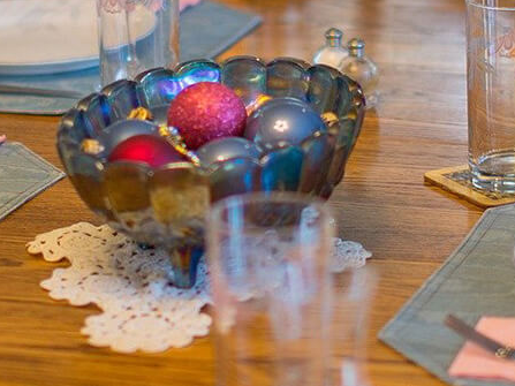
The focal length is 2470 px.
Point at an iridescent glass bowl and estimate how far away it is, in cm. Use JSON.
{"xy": [205, 183], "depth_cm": 181.8}
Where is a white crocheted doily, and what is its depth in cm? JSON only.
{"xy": [135, 287], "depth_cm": 189.1}
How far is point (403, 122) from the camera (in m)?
2.26
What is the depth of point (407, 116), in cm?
228.0
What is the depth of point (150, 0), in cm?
223.1
